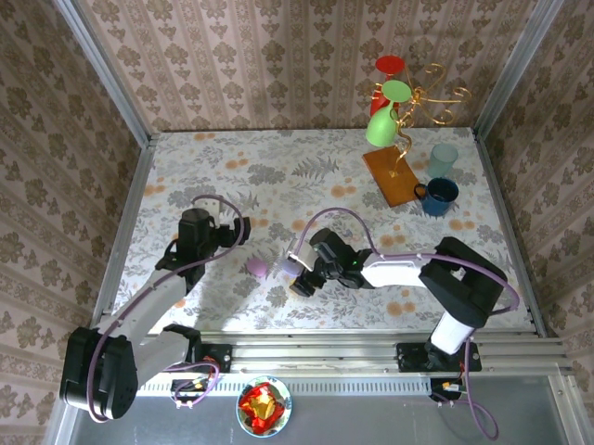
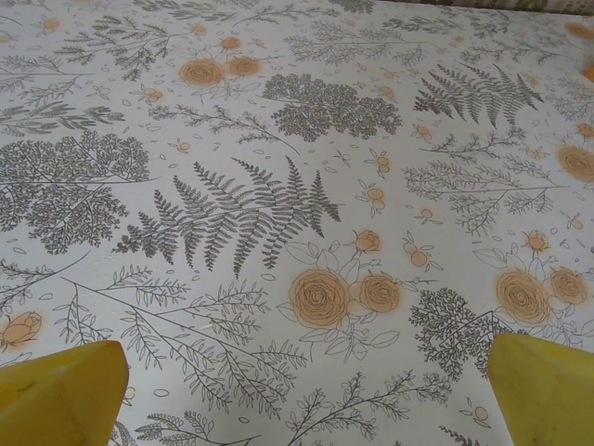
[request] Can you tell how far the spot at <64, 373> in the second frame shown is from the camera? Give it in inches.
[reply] 2.9 inches.
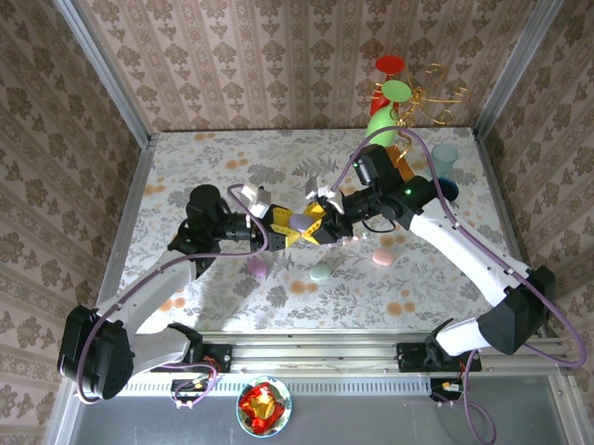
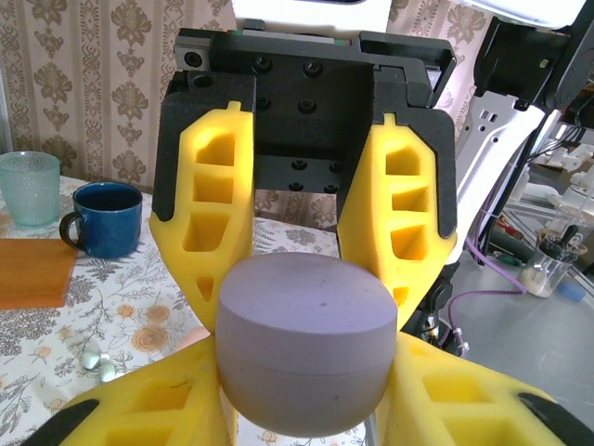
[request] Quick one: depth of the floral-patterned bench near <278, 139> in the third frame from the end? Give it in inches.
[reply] 12.1 inches.
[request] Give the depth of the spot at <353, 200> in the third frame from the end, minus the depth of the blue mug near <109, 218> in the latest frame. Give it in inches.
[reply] -7.9 inches.
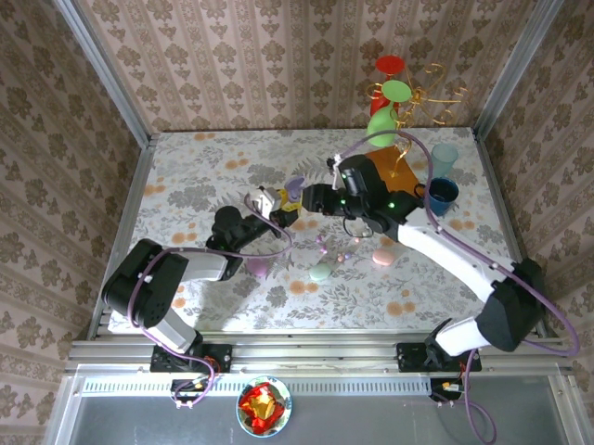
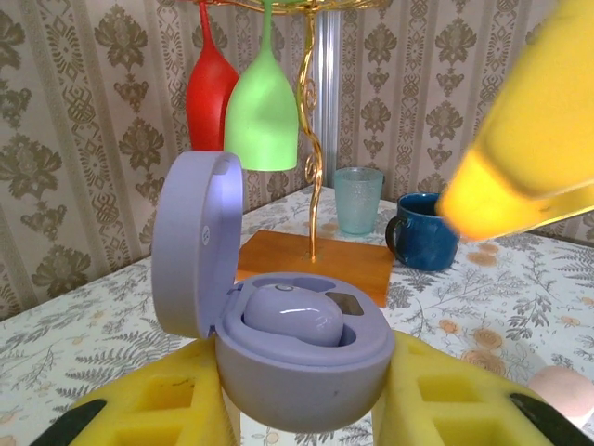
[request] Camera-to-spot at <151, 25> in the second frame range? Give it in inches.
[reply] 14.5 inches.
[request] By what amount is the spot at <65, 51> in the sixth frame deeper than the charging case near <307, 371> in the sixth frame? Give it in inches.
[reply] 13.7 inches.
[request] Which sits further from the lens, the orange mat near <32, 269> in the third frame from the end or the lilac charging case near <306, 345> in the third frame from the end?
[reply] The orange mat.
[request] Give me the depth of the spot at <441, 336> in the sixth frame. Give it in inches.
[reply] 14.8 inches.
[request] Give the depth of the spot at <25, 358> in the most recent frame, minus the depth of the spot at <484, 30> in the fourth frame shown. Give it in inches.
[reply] -10.3 inches.
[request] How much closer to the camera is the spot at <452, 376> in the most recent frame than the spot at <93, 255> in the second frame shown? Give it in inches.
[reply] 6.5 inches.
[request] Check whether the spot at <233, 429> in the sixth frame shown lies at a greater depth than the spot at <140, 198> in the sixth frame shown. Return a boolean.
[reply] False
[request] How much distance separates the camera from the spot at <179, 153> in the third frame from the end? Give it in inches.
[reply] 3.9 inches.
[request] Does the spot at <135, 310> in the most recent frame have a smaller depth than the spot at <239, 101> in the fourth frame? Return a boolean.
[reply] False
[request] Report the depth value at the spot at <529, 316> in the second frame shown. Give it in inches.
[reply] 9.8 inches.
